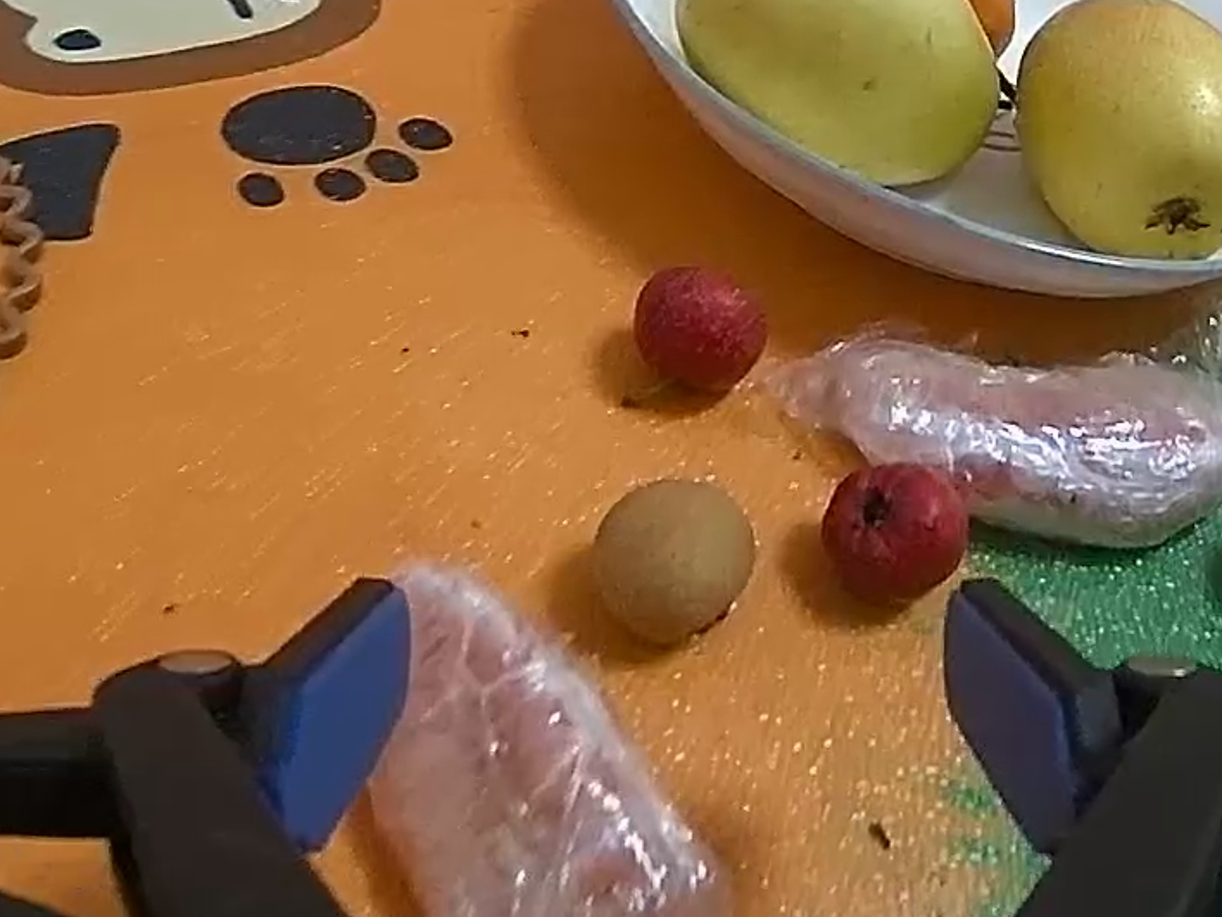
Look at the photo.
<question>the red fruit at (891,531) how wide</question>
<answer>2.5 cm</answer>
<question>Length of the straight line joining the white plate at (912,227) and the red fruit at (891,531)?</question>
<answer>6.9 cm</answer>
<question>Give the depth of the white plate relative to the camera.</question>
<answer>25.7 cm</answer>
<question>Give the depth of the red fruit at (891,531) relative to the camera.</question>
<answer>21.5 cm</answer>
